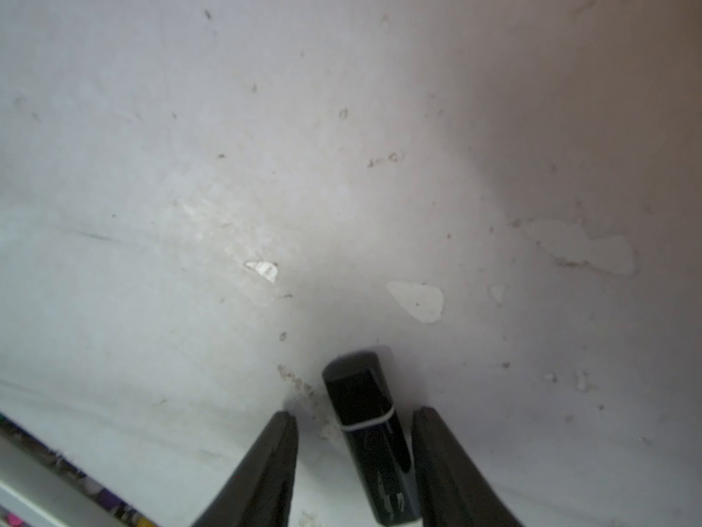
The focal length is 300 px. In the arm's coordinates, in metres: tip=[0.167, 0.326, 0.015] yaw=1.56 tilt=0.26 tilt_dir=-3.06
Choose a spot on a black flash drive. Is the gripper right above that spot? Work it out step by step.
Black flash drive: at (370, 433)
Where the gripper would land: (353, 427)
Offset right in the image ~ 0.006 m
Offset up in the image ~ 0.005 m, ignoring height (the point only appears below the landing spot because of the viewpoint)
Image right, in the arm's axes = (cos(yaw), sin(yaw)) = (cos(1.56), sin(1.56)) = (0.011, 1.000)
Image up, in the arm's axes = (-sin(yaw), cos(yaw)) = (-1.000, 0.011)
Move = offset right * image right + offset up * image up = 0.006 * (0.011, 1.000) + 0.005 * (-1.000, 0.011) = (-0.005, 0.006) m
Goal = tip + move = (0.167, 0.326) + (-0.005, 0.006) = (0.162, 0.332) m
Length of the move = sqrt((-0.005)**2 + 0.006**2) = 0.008 m
Lined up (within 0.02 m)? 0.008 < 0.02, so yes
